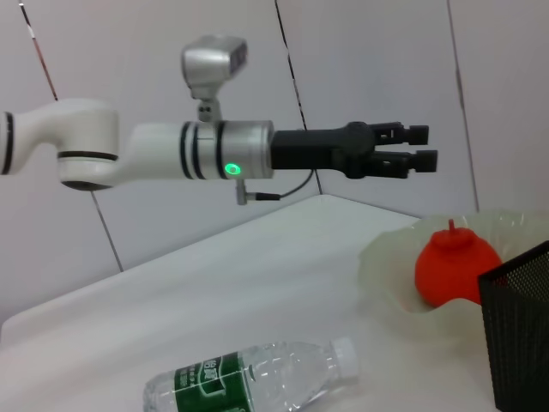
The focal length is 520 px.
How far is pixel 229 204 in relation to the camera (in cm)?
96.4

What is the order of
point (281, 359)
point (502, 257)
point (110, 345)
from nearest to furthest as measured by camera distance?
point (281, 359) < point (502, 257) < point (110, 345)

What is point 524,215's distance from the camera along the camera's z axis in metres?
0.56

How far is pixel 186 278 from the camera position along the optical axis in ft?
2.58

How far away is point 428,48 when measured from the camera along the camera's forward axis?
0.64 metres

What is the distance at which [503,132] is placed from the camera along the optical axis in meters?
0.59

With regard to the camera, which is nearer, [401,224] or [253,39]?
[401,224]

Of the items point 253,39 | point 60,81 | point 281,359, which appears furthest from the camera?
point 253,39

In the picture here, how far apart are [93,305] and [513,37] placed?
2.136 ft

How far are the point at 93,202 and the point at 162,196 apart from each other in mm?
114

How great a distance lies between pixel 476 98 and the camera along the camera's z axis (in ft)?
1.98

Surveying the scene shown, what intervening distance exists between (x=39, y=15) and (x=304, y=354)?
665 mm

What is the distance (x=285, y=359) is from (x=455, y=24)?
0.42 metres

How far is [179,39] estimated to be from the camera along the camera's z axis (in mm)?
872

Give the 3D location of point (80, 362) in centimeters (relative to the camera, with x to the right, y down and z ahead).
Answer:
(-23.6, 18.3, 62.0)

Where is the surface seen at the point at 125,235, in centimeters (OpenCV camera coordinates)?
(-26.7, 4.9, 90.0)

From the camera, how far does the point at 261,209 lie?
98.8 cm

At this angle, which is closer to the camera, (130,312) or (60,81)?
(130,312)

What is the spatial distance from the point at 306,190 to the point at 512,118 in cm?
49.9

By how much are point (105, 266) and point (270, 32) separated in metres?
0.50

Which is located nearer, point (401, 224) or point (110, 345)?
point (110, 345)

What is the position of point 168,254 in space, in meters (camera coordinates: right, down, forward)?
(-0.196, 0.083, 0.914)

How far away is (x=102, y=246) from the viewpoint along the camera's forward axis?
2.911 ft
